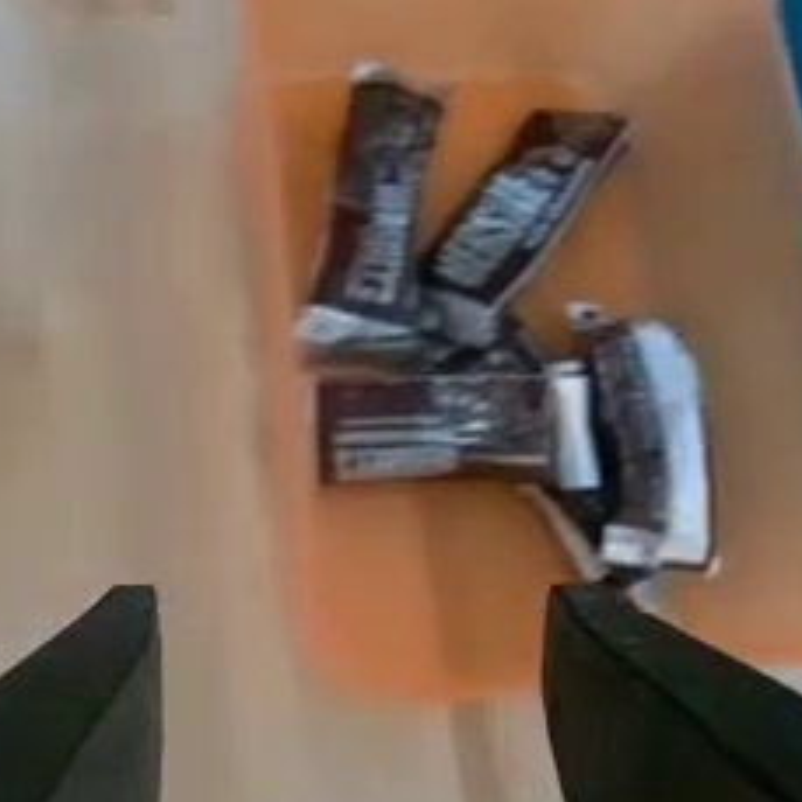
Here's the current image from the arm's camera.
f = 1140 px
Operator: From this photo, how wide is the dark brown candy at <509, 225>?
Robot: About 0.025 meters
